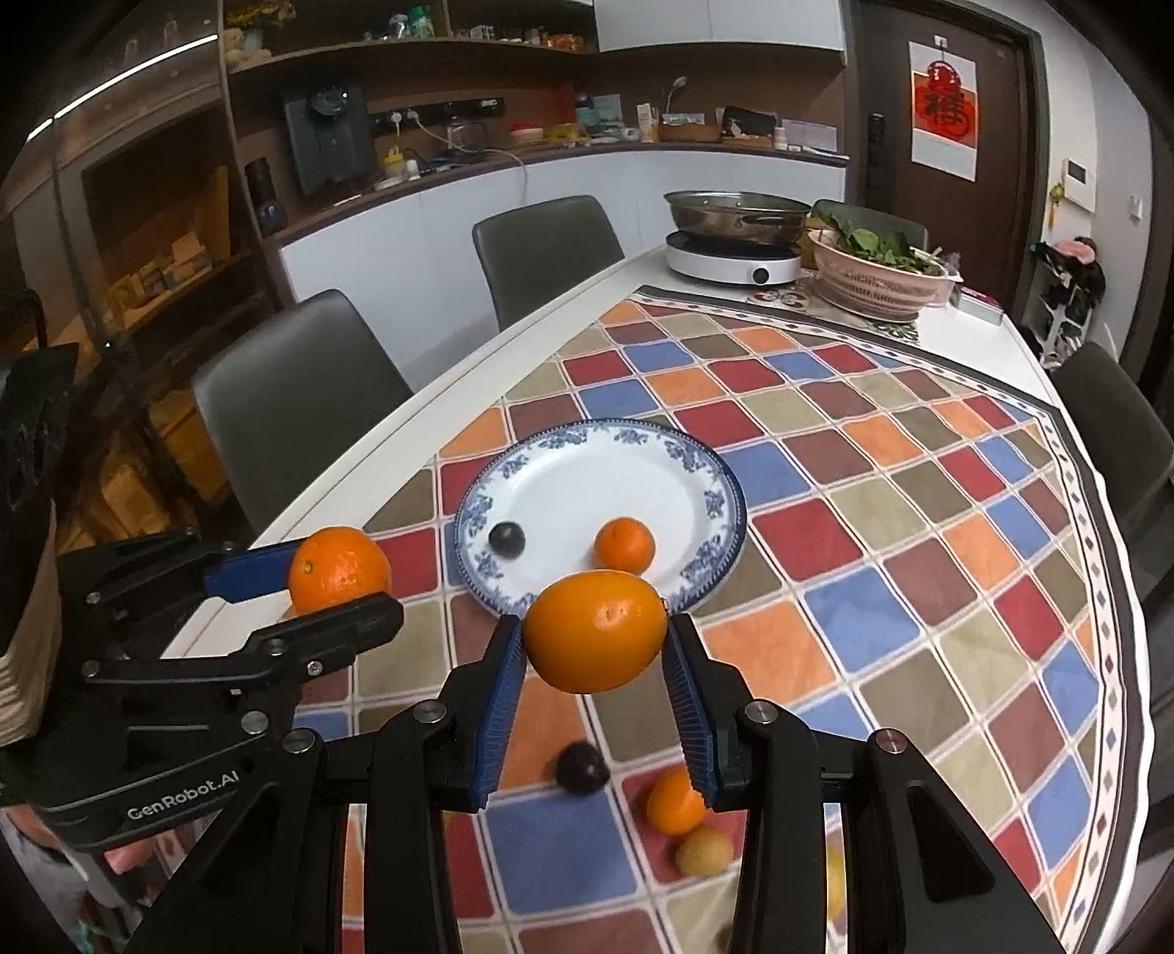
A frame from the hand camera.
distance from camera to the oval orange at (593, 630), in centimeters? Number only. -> 10.1
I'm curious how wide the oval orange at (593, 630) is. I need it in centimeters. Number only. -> 3.5
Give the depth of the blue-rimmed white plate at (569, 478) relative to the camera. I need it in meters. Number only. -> 0.369
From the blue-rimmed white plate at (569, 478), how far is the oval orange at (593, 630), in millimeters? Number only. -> 273
